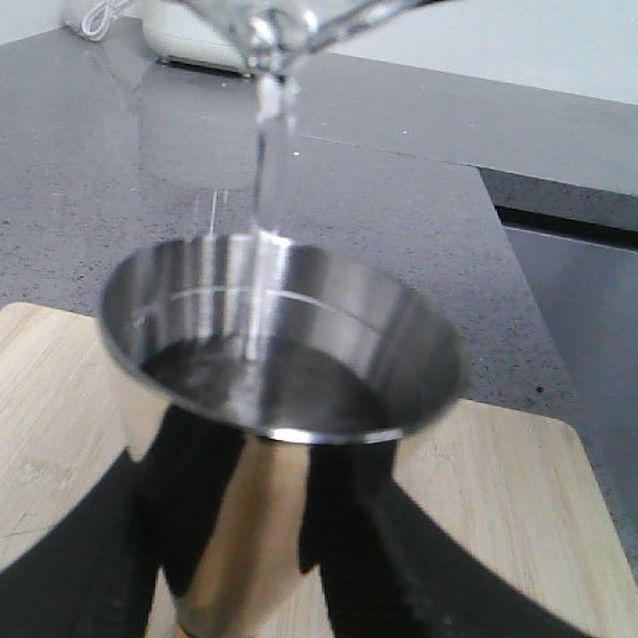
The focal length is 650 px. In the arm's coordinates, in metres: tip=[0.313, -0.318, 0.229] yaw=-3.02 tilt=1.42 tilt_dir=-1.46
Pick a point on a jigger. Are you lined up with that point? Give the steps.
Jigger: pixel (255, 452)
Spot straight below the gripper: (244, 478)
Gap right in the image ~ -0.002 m
Gap up in the image ~ -0.035 m, after correcting for the viewing angle (in raw pixels, the point is above the landing spot)
Image right, in the arm's axes = (cos(yaw), sin(yaw)) = (cos(-3.02), sin(-3.02)) = (-0.993, -0.121)
Image up, in the arm's axes = (-sin(yaw), cos(yaw)) = (0.121, -0.993)
Move = gap right * image right + gap up * image up = -0.002 * (-0.993, -0.121) + (-0.035) * (0.121, -0.993) = (-0.002, 0.035) m
Target = tip + move = (0.313, -0.318) + (-0.002, 0.035) = (0.311, -0.283) m
Length of the move = sqrt((-0.002)**2 + 0.035**2) = 0.035 m
Lined up (within 0.02 m)? 0.035 >= 0.02, so no
